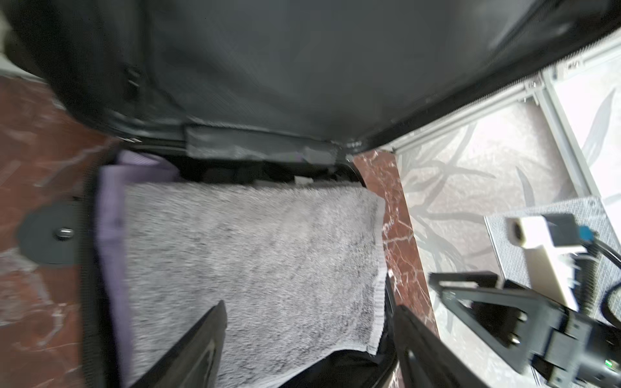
Operator: Depth comparison between the gray towel near <251, 251> and point <114, 338>: which is farther?
Robot: The gray towel near <251, 251>.
Operator: Which would the camera see as farther away: point <312, 347> or point <385, 279>?
Robot: Point <385, 279>.
Operator: What's the 3D distance point <114, 338> to the gray towel near <251, 251>? Give it in cm. Round it.
Robot: 12 centimetres.
Operator: For my depth test, please say which of point <122, 169> and point <246, 345> is the farther object.
Robot: Point <246, 345>.
Operator: If I'm looking through this camera, how far away is point <132, 269>? Give it in cm. Round it.
Robot: 17 centimetres.
Operator: What distance separates point <522, 219> from the camera? Give it in cm. Round it.
Robot: 23 centimetres.
Operator: How far apart are point <522, 219> and point <122, 169> in real space, point to point? Give it in cm. Round it.
Robot: 39 centimetres.
Operator: how far away is point <385, 279> from point <132, 269>
Give it in cm. Round it.
Robot: 32 centimetres.
